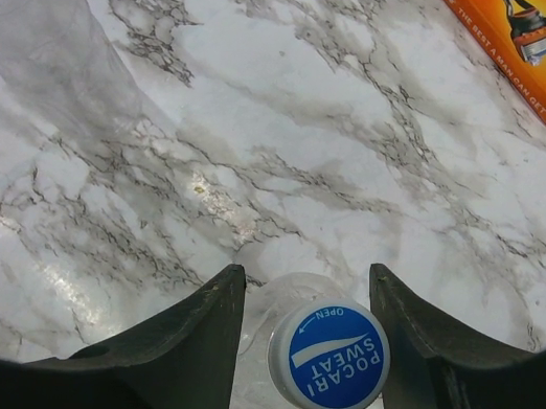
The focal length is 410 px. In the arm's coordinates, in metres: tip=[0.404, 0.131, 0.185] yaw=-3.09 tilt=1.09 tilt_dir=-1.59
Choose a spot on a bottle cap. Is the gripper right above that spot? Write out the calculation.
Bottle cap: at (327, 348)
Where the gripper would land: (289, 293)
Gap right in the picture ≈ 0.002 m
Gap up in the picture ≈ -0.022 m
Picture right, in the arm's axes = (cos(yaw), sin(yaw)) = (cos(-3.09), sin(-3.09)) = (-0.999, -0.052)
Picture up, in the arm's axes = (-sin(yaw), cos(yaw)) = (0.052, -0.999)
Move = gap right × picture right + gap up × picture up = 0.002 × (-0.999, -0.052) + (-0.022) × (0.052, -0.999) = (-0.003, 0.022) m
Target = tip + move = (0.404, 0.131) + (-0.003, 0.022) = (0.401, 0.153) m
Length of the move = √((-0.003)² + 0.022²) = 0.022 m
Lined up (within 0.02 m)? 0.022 ≥ 0.02, so no
